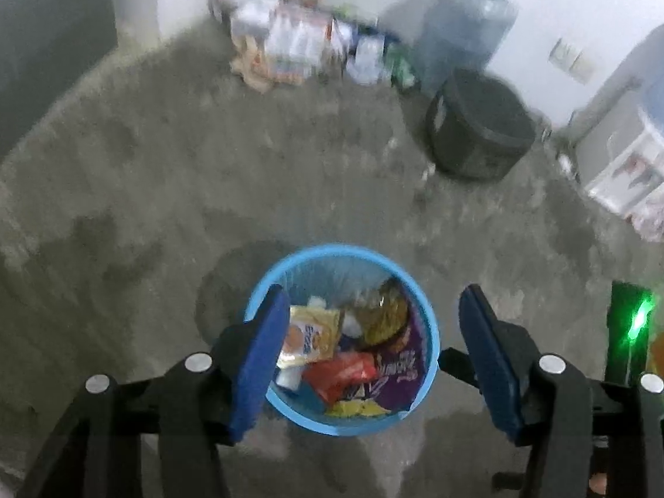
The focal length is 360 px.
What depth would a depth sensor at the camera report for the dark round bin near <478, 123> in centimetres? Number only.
80.2
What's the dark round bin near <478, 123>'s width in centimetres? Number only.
28.0
